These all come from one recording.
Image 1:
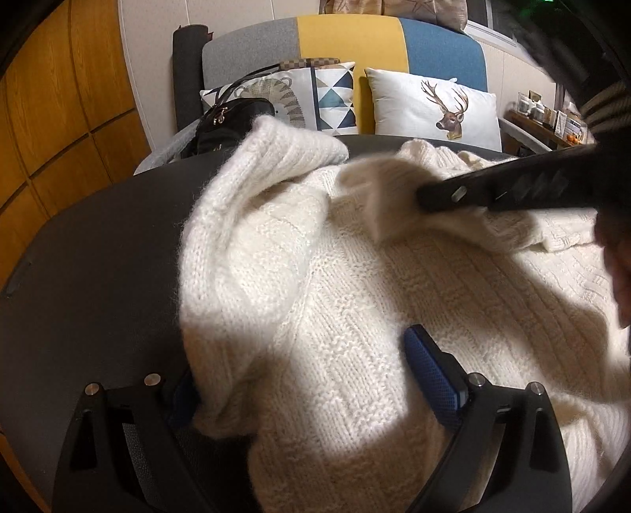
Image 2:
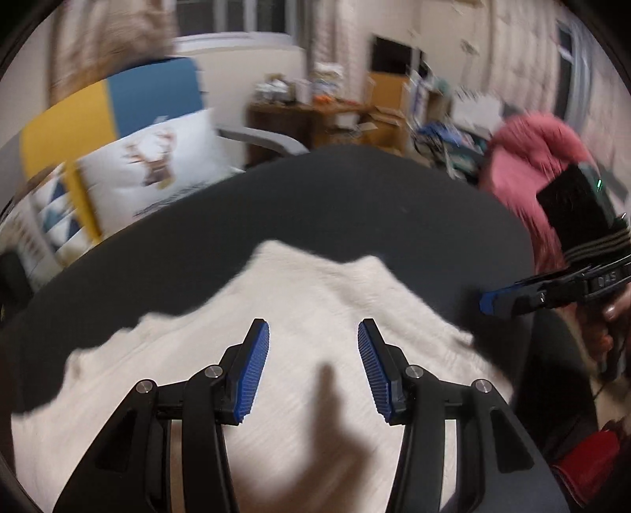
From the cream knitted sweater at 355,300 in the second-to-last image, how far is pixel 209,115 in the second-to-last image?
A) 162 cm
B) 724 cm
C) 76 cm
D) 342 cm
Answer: C)
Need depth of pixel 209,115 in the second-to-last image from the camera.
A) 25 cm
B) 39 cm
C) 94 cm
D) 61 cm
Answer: D)
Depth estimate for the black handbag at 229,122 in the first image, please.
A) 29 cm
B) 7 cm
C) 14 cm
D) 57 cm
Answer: D)
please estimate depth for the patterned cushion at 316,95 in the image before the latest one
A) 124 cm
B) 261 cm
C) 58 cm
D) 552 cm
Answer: C)
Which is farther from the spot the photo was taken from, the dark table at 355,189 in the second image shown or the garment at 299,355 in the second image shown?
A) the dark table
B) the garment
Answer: A)
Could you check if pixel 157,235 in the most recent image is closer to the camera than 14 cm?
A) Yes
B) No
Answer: B)
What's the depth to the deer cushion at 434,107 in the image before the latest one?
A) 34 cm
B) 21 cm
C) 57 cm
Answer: C)
